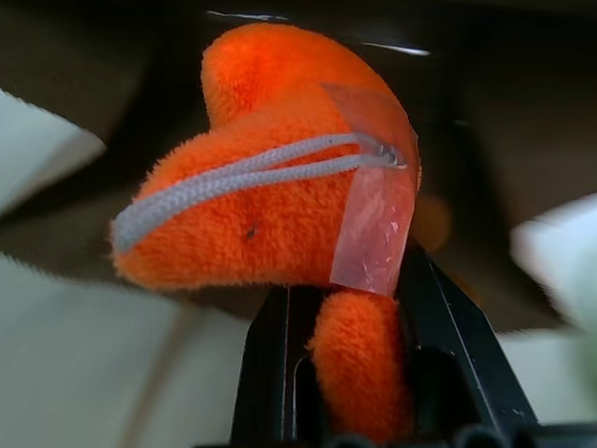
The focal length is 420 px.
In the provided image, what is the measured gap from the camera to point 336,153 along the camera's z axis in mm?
68

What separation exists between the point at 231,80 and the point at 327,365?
0.212 ft

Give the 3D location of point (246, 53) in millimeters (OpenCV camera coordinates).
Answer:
(-12, -39, 97)

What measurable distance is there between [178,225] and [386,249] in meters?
0.032

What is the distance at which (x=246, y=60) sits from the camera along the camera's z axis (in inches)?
3.78

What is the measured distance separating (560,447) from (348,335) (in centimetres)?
2.8

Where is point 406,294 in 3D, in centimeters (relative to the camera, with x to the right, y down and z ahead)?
(1.7, 1.1, 6.5)

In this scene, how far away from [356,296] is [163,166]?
0.114 ft

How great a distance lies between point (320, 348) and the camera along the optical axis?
60mm

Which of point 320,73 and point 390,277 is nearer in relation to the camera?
point 390,277

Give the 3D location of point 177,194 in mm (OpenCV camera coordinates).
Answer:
(-17, -4, 60)

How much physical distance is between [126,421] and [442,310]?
130 mm

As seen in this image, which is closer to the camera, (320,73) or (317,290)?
(317,290)

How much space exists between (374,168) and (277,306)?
0.027 meters

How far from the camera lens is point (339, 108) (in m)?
0.077

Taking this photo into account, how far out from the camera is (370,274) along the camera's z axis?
6.5cm

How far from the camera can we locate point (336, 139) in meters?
0.069

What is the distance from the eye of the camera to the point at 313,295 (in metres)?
0.067

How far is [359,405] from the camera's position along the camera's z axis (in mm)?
59

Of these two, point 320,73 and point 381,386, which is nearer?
point 381,386

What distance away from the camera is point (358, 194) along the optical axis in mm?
66
